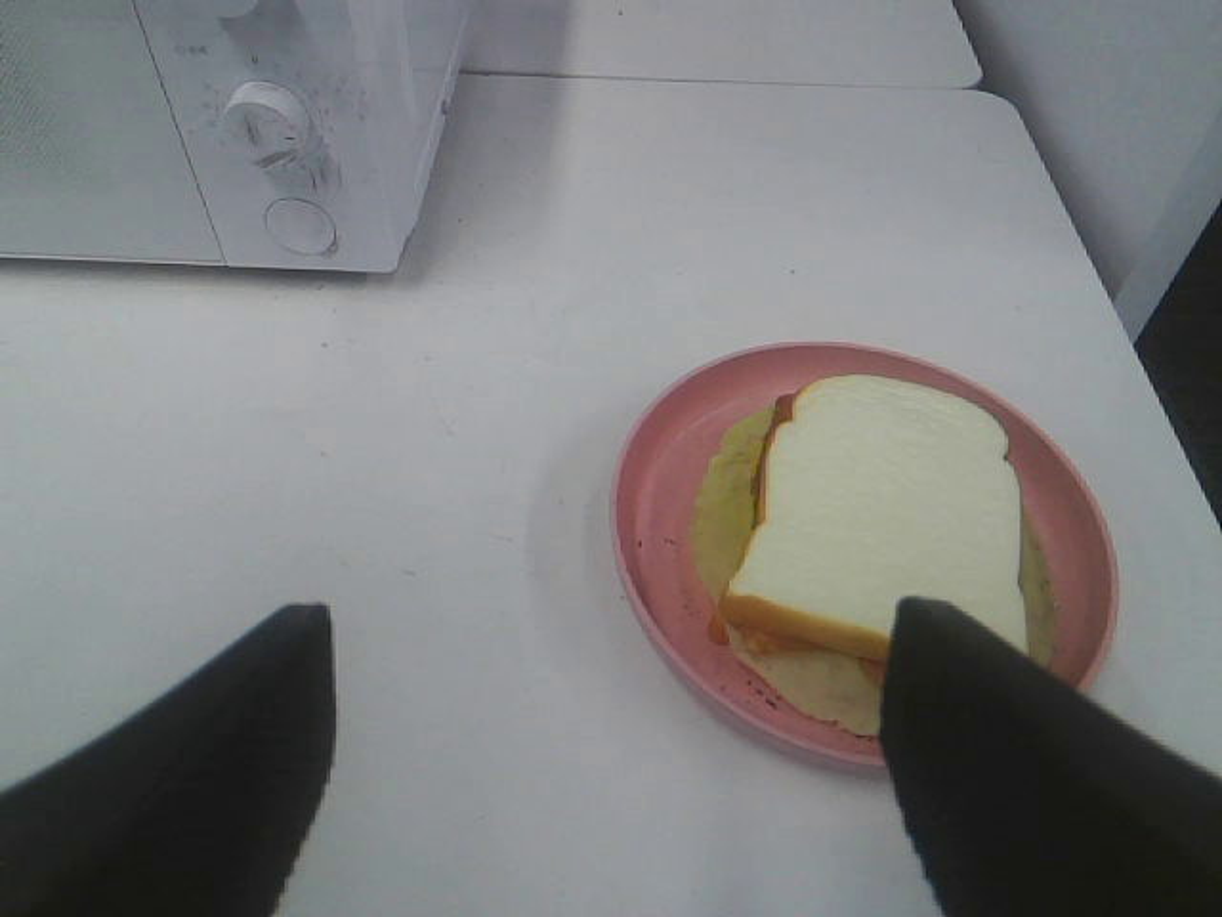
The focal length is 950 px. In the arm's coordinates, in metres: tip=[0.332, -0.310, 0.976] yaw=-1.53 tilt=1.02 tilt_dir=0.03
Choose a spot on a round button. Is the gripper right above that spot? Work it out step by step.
Round button: at (298, 224)
Spot straight below the gripper: below the image
Error right in the image: about -0.149 m
Error up in the image: about 0.335 m
Image right, in the arm's axes = (cos(yaw), sin(yaw)) = (cos(-1.53), sin(-1.53)) = (0.041, -0.999)
Image up, in the arm's axes = (-sin(yaw), cos(yaw)) = (0.999, 0.041)
Move = error right * image right + error up * image up = -0.149 * (0.041, -0.999) + 0.335 * (0.999, 0.041) = (0.329, 0.163) m
Goal = tip + move = (0.332, -0.310) + (0.329, 0.163) = (0.661, -0.147) m
Length of the move = sqrt(0.329^2 + 0.163^2) = 0.367 m
Lined up (within 0.02 m)? 0.367 >= 0.02, so no
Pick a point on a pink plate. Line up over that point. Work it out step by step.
Pink plate: at (673, 444)
Spot straight below the gripper: below the image
Error right in the image: about 0.041 m
Error up in the image: about 0.211 m
Image right, in the arm's axes = (cos(yaw), sin(yaw)) = (cos(-1.53), sin(-1.53)) = (0.041, -0.999)
Image up, in the arm's axes = (-sin(yaw), cos(yaw)) = (0.999, 0.041)
Move = error right * image right + error up * image up = 0.041 * (0.041, -0.999) + 0.211 * (0.999, 0.041) = (0.212, -0.032) m
Goal = tip + move = (0.332, -0.310) + (0.212, -0.032) = (0.544, -0.342) m
Length of the move = sqrt(0.212^2 + (-0.032)^2) = 0.214 m
Lined up before the move (within 0.02 m)? 0.214 >= 0.02, so no
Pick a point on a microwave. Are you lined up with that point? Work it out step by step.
Microwave: at (184, 132)
Spot straight below the gripper: below the image
Error right in the image: about -0.193 m
Error up in the image: about 0.342 m
Image right, in the arm's axes = (cos(yaw), sin(yaw)) = (cos(-1.53), sin(-1.53)) = (0.041, -0.999)
Image up, in the arm's axes = (-sin(yaw), cos(yaw)) = (0.999, 0.041)
Move = error right * image right + error up * image up = -0.193 * (0.041, -0.999) + 0.342 * (0.999, 0.041) = (0.334, 0.207) m
Goal = tip + move = (0.332, -0.310) + (0.334, 0.207) = (0.666, -0.103) m
Length of the move = sqrt(0.334^2 + 0.207^2) = 0.393 m
Lined up (within 0.02 m)? 0.393 >= 0.02, so no
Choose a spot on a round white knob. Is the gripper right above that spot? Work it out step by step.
Round white knob: at (264, 115)
Spot straight below the gripper: below the image
Error right in the image: about -0.146 m
Error up in the image: about 0.325 m
Image right, in the arm's axes = (cos(yaw), sin(yaw)) = (cos(-1.53), sin(-1.53)) = (0.041, -0.999)
Image up, in the arm's axes = (-sin(yaw), cos(yaw)) = (0.999, 0.041)
Move = error right * image right + error up * image up = -0.146 * (0.041, -0.999) + 0.325 * (0.999, 0.041) = (0.319, 0.159) m
Goal = tip + move = (0.332, -0.310) + (0.319, 0.159) = (0.651, -0.151) m
Length of the move = sqrt(0.319^2 + 0.159^2) = 0.356 m
Lined up (within 0.02 m)? 0.356 >= 0.02, so no
